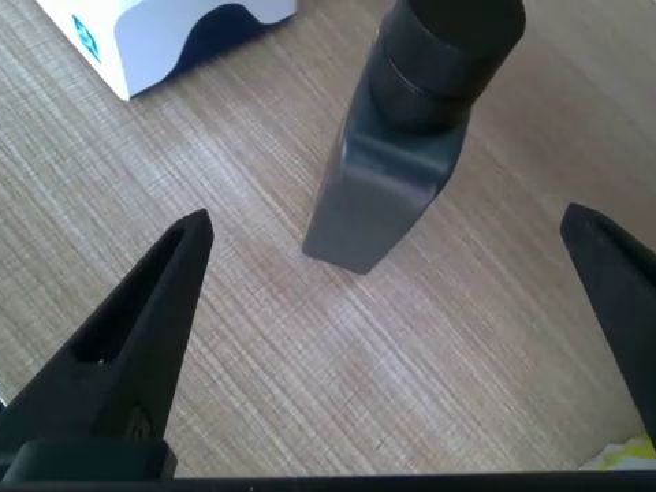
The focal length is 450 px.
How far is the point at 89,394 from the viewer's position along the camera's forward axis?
0.070 m

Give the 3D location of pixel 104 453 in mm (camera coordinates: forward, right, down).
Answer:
(62, -31, 28)

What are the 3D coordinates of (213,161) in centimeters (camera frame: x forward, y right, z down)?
(22.9, -5.8, -4.3)

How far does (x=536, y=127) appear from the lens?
10.79 inches

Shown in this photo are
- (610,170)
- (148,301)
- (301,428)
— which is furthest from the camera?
(610,170)

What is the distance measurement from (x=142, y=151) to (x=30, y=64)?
7.4cm

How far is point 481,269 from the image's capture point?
23.7cm

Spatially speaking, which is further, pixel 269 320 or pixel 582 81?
pixel 582 81

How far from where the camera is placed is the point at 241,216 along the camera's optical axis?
0.731 feet

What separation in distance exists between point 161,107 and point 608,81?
29.2 cm

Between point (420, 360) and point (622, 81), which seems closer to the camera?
point (420, 360)

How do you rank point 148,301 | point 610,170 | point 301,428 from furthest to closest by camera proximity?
point 610,170, point 301,428, point 148,301

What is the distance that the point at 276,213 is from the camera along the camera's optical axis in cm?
22.6

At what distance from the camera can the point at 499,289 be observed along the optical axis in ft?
0.772

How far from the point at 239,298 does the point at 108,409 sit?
0.462 feet

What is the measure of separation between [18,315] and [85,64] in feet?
0.427

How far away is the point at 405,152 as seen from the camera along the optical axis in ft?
0.430

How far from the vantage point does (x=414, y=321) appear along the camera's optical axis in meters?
0.222

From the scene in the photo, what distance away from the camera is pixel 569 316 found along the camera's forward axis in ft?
0.776

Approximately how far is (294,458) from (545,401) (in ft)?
0.425

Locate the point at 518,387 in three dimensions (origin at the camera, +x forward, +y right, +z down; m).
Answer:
(0.221, 0.097, 0.072)

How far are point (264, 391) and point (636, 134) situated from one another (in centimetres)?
28.8
